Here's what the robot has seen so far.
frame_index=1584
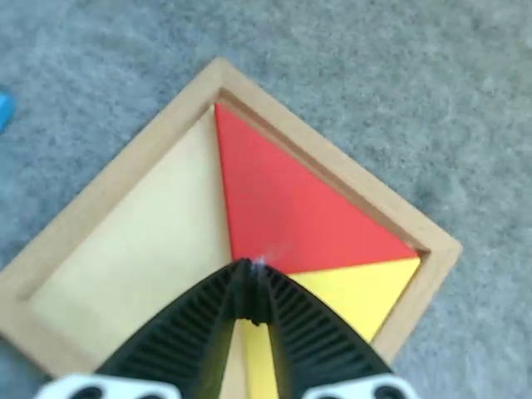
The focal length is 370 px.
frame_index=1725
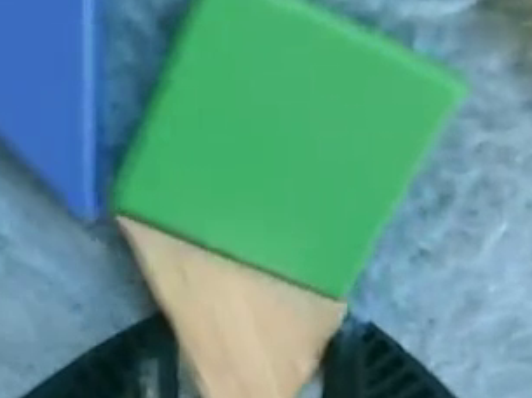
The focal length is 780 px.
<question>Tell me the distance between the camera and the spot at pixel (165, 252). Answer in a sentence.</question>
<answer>The distance between the camera and the spot at pixel (165, 252) comes out to 105 millimetres.</answer>
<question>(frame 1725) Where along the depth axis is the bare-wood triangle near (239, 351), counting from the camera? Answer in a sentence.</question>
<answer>From the lens, the bare-wood triangle near (239, 351) is about 111 millimetres away.</answer>
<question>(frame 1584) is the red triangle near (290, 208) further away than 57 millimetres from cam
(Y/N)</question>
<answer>Y</answer>
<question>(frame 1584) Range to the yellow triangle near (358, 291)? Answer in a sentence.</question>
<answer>The camera is separated from the yellow triangle near (358, 291) by 134 millimetres.</answer>
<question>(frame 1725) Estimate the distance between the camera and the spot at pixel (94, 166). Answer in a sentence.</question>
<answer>As far as I can tell, the spot at pixel (94, 166) is 102 millimetres from the camera.</answer>
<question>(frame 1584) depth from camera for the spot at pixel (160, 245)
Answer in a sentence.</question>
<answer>In camera coordinates, the spot at pixel (160, 245) has a depth of 135 millimetres.</answer>
